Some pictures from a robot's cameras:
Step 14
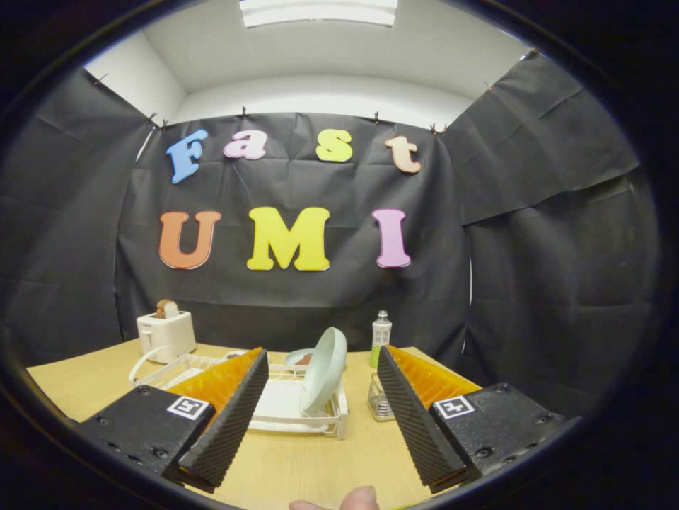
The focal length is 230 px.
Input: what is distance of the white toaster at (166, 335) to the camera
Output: 47.7 centimetres
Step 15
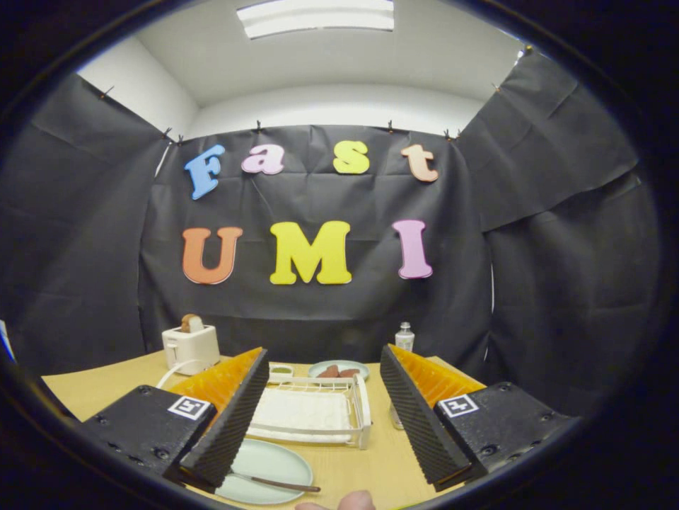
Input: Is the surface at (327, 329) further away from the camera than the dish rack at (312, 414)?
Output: yes
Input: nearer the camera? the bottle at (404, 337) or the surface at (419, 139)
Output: the bottle at (404, 337)
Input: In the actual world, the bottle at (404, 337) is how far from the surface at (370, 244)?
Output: 51.1 centimetres
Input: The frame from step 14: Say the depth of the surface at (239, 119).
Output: 100.1 centimetres
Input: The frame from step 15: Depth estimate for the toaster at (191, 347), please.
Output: 51.1 centimetres
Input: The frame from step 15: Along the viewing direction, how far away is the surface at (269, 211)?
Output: 99.7 centimetres
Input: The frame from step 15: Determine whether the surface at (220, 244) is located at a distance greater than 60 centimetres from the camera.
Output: yes
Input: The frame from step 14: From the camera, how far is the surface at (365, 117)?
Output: 114.2 centimetres
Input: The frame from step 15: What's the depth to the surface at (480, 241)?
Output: 100.7 centimetres
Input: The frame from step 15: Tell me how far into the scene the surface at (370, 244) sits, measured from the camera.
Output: 100.5 centimetres
